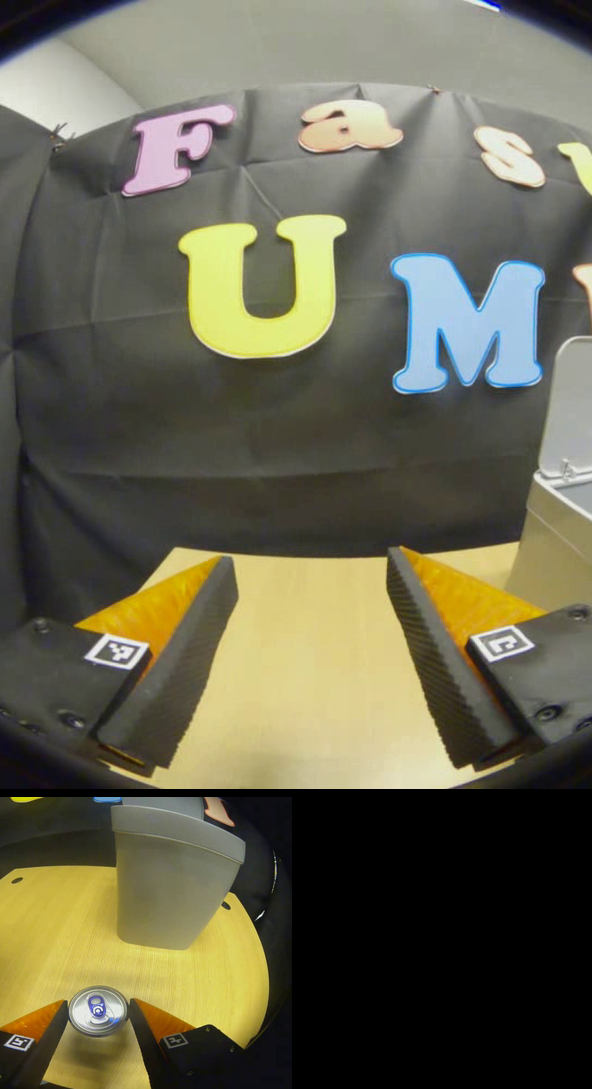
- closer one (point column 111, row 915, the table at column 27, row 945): the table at column 27, row 945
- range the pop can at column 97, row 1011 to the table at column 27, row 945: 267 mm
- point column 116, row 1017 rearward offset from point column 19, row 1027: 63 mm
